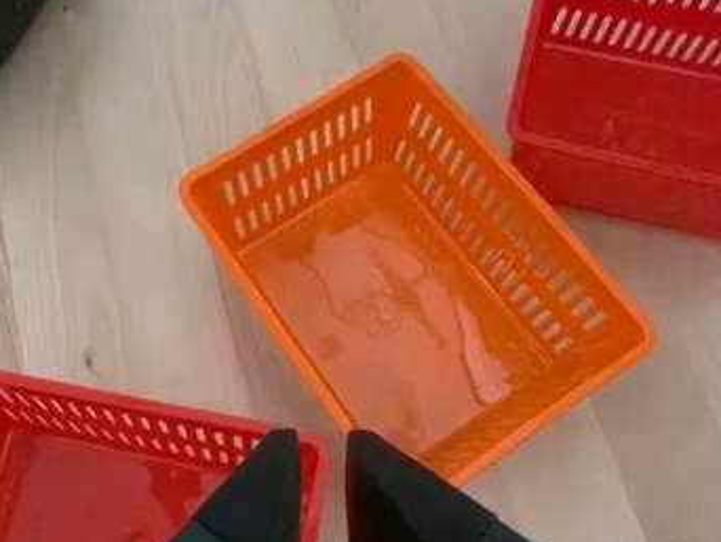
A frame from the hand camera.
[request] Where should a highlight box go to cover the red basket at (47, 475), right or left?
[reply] Left
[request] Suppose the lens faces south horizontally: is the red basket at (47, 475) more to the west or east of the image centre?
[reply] East
